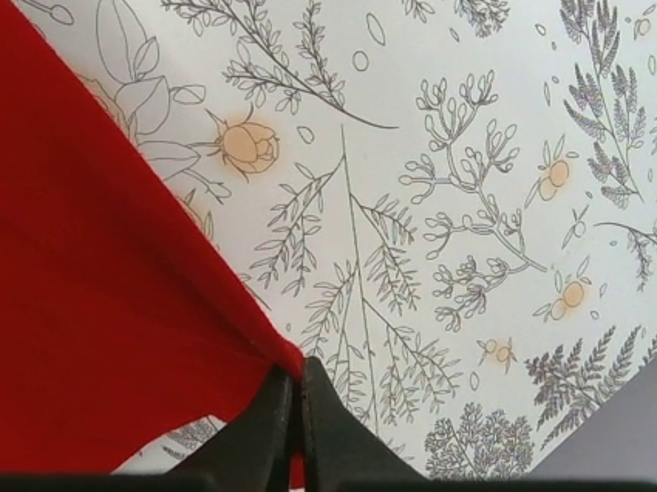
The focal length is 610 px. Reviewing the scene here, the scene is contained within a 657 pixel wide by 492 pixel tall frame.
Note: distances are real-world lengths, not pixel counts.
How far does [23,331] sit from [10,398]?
22 millimetres

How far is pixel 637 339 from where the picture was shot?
30.4 cm

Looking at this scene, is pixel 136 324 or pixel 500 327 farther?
pixel 500 327

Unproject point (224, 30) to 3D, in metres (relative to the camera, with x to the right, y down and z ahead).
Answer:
(-0.031, -0.064, 0.186)

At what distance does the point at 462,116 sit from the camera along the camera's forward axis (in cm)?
23.0

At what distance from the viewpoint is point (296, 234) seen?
0.693 ft

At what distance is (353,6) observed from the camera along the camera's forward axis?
202 mm

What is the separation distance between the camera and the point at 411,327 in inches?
9.53

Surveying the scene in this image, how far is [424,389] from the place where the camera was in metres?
0.252

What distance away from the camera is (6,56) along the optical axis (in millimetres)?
156

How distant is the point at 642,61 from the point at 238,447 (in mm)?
249

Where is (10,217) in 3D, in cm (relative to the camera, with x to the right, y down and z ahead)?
(-8.9, -0.8, 16.7)

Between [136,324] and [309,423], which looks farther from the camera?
[136,324]

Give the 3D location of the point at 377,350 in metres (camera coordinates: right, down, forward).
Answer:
(0.019, 0.041, 0.238)

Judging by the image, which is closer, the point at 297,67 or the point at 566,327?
the point at 297,67

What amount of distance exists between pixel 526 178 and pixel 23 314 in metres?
0.191

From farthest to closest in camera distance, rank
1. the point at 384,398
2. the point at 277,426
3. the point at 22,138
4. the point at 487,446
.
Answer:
1. the point at 487,446
2. the point at 384,398
3. the point at 22,138
4. the point at 277,426

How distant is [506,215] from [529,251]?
2.2 centimetres

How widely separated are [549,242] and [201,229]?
0.151 m

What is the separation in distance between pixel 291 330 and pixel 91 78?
10.5 cm

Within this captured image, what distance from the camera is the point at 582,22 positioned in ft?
0.797

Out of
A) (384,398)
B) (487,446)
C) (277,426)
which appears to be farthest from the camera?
(487,446)

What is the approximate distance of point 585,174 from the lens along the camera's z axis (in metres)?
0.262
